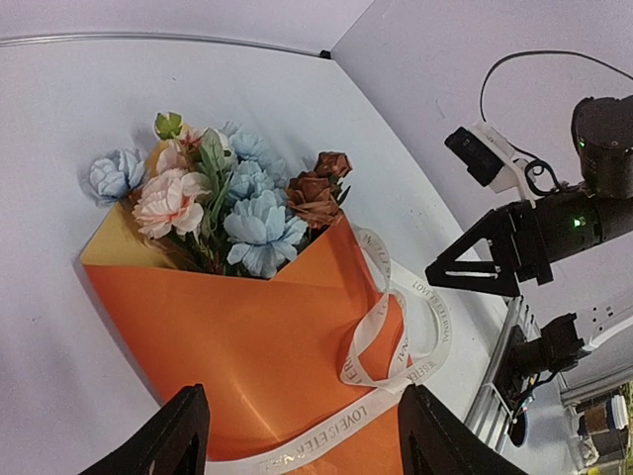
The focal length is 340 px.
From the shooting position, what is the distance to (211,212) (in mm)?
260

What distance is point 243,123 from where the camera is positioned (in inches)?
16.87

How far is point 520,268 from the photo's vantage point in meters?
0.223

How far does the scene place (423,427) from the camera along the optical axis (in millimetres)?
75

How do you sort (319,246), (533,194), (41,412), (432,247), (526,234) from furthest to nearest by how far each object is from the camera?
(432,247), (319,246), (533,194), (526,234), (41,412)

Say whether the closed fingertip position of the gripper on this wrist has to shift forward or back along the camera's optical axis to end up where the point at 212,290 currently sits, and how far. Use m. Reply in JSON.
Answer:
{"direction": "forward", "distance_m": 0.134}

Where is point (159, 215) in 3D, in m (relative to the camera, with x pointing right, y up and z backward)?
(-0.114, 0.012, -0.243)

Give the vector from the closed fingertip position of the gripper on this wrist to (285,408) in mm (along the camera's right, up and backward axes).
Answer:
(-17, -75, -125)

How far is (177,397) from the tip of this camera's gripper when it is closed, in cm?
3.9

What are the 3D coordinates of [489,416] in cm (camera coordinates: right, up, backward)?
(27.2, -27.7, -40.4)

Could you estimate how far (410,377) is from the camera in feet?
1.048

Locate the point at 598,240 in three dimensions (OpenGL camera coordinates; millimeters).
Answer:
(239, -8, -205)

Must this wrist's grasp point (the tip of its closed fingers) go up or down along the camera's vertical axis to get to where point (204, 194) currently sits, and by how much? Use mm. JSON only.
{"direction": "up", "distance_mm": 81}

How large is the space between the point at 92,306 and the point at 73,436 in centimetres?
10.0

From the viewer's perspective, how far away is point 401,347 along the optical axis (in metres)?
0.336

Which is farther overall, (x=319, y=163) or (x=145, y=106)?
(x=319, y=163)

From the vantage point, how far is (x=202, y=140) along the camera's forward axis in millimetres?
269

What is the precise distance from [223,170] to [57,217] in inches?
6.05

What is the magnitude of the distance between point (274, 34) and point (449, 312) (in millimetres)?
619

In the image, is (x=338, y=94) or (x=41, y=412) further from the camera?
(x=338, y=94)

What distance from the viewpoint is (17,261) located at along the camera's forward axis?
19.1 cm

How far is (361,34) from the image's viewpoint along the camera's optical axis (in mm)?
713

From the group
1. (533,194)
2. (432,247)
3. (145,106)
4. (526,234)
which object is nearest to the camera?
(526,234)

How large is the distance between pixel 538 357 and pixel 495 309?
0.497 feet

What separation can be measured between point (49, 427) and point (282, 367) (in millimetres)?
178

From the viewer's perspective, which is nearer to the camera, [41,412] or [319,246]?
[41,412]

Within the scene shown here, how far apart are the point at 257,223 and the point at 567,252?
250mm
